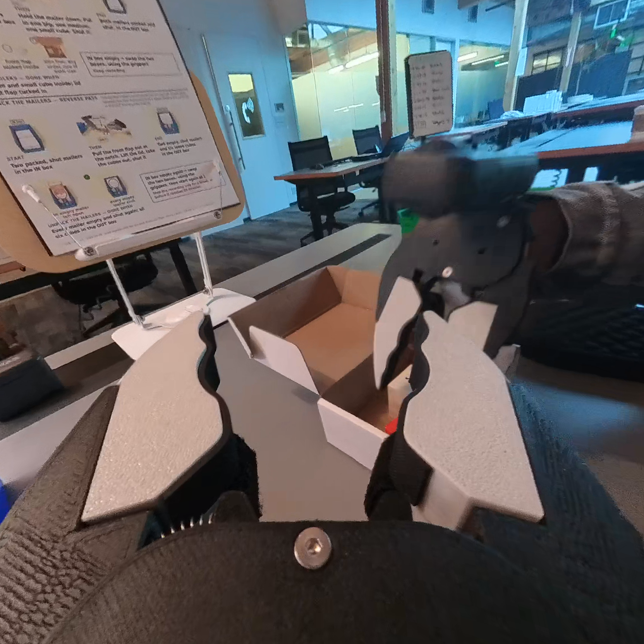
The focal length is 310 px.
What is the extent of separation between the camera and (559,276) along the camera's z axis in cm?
23.2

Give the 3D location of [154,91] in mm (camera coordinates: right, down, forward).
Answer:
(-244, -334, 465)

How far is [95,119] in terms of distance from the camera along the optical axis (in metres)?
0.419

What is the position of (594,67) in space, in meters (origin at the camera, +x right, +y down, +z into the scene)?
(4.332, -4.015, 5.195)

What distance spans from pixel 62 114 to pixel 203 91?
207 mm

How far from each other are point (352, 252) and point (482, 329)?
57.9 centimetres

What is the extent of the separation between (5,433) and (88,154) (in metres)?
0.363

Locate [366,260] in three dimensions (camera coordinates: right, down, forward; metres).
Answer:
(0.099, -0.131, 0.692)

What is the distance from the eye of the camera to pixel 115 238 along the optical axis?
0.427 meters

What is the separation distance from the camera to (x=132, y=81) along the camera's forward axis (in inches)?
17.59

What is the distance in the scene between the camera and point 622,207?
0.216m

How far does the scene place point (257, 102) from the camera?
496.7cm

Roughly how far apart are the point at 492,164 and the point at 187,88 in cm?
53.3

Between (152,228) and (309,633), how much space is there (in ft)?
1.720

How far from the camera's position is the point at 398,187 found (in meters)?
0.151

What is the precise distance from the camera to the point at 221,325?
0.521 meters

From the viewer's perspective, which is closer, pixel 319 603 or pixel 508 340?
pixel 319 603

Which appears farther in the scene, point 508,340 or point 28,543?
point 508,340

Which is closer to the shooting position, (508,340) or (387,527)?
(387,527)

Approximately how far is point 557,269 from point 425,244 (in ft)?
0.314

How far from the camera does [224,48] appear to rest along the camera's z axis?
14.563 feet
